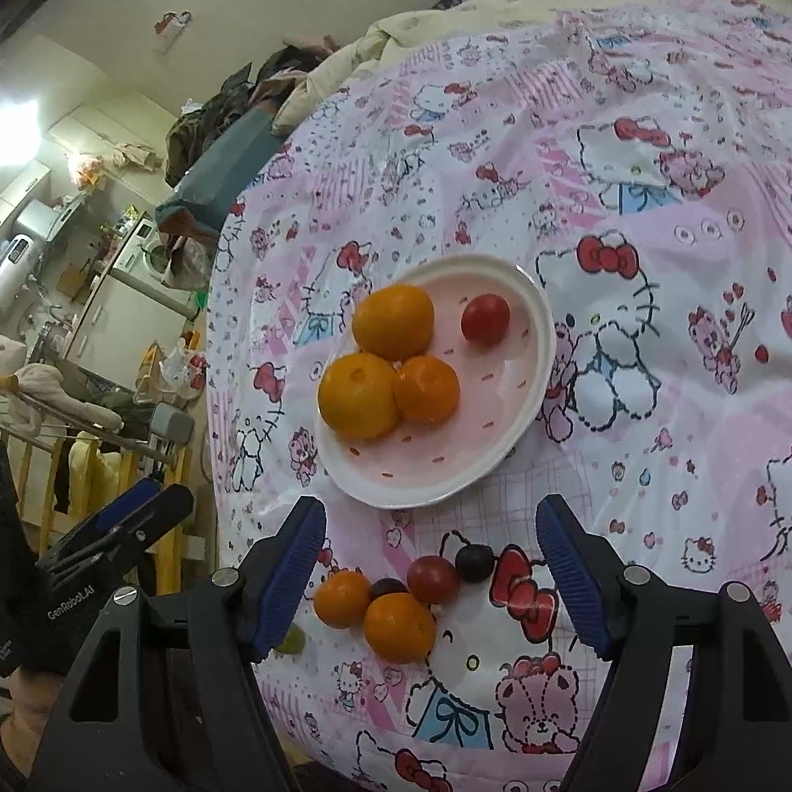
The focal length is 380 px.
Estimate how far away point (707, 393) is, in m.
0.17
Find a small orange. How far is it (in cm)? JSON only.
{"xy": [399, 625], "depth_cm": 18.2}
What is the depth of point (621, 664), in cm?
4.9
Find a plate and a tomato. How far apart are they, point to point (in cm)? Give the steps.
Plate: pixel (416, 466), depth ~ 25.1 cm
Tomato: pixel (484, 325), depth ~ 24.4 cm
Difference across the image ~ 10.4 cm
Depth difference = 25.1 - 24.4 = 0.7 cm
Straight-line distance = sqrt(difference across the image**2 + depth difference**2) = sqrt(10.4**2 + 0.7**2) = 10.4 cm
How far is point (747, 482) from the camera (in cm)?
13.2
